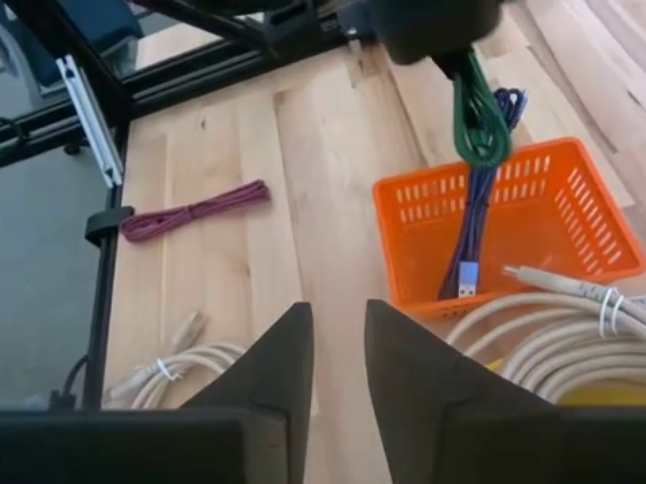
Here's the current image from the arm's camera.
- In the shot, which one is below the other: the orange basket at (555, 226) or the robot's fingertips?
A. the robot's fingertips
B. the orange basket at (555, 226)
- A
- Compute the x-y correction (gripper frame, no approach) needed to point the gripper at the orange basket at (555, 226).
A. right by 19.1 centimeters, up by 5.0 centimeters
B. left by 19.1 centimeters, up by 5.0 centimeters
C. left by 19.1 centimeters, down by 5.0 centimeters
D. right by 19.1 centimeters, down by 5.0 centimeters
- D
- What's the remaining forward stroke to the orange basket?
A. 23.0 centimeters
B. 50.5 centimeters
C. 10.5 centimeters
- A
